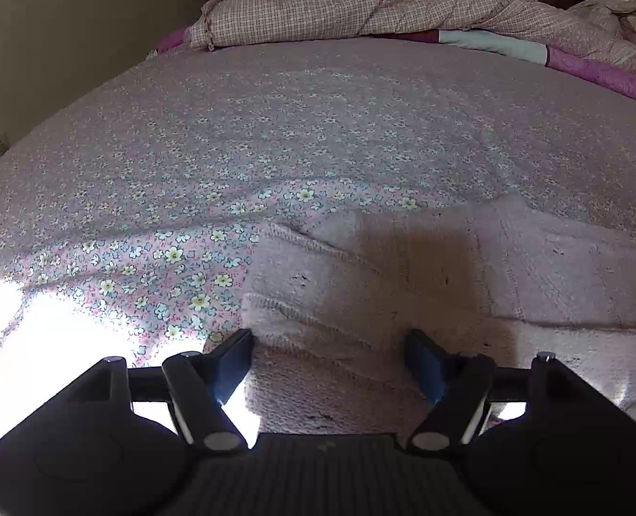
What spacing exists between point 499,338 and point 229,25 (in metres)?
0.740

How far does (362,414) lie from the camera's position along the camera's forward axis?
0.449ft

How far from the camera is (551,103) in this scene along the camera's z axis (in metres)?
0.414

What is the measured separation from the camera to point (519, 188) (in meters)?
0.254

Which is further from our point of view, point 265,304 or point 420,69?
point 420,69

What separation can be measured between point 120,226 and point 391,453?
253 millimetres

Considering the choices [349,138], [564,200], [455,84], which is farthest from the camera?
[455,84]

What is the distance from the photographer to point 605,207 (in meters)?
0.234

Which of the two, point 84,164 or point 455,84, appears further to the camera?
point 455,84

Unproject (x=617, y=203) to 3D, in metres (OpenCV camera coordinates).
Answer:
(0.277, -0.050, 0.238)

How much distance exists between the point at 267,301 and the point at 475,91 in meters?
0.428

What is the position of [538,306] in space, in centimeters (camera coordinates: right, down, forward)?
(12.2, 2.7, 16.8)

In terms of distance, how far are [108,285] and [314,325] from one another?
13.6 centimetres

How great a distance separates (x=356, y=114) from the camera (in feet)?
1.153

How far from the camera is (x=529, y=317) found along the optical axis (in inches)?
6.44

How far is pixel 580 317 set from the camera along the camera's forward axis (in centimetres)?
15.9

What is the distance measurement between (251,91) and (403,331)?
38.1 centimetres

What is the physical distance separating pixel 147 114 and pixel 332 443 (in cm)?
46.6

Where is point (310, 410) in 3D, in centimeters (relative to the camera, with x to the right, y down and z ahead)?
(-0.4, 6.4, 13.9)

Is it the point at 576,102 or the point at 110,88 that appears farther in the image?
the point at 110,88

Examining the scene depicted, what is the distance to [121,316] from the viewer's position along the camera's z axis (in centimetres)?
18.0

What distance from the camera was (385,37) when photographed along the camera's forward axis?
69.3 cm

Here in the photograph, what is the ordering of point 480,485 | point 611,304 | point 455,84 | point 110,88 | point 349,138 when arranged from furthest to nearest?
point 110,88, point 455,84, point 349,138, point 611,304, point 480,485
